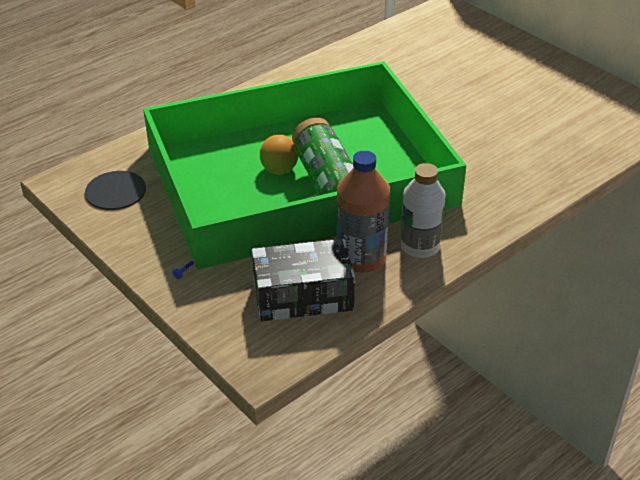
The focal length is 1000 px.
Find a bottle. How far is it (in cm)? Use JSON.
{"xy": [422, 213], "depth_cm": 133.1}
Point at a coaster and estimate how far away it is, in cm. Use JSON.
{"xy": [115, 190], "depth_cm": 149.1}
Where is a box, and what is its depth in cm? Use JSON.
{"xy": [303, 279], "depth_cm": 126.1}
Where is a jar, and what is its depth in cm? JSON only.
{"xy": [321, 154], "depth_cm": 142.5}
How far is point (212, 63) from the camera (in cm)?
355.3
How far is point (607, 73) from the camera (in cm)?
173.9
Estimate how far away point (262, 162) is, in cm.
149.8
